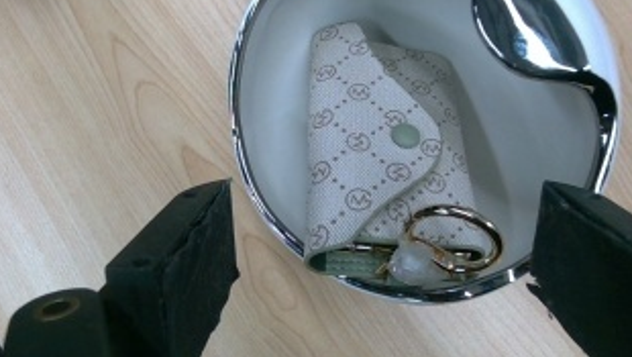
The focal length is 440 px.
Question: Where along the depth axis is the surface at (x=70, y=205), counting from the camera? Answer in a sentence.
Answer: Its depth is about 23.6 centimeters.

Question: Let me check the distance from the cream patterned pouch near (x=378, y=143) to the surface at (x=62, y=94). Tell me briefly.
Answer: Roughly 18.0 centimeters.

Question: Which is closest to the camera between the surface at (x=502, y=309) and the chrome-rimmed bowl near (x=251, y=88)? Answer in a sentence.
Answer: That would be the chrome-rimmed bowl near (x=251, y=88).

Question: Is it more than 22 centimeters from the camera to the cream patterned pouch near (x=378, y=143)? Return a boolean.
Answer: false

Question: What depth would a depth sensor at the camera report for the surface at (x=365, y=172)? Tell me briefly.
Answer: 14.9 centimeters or so.

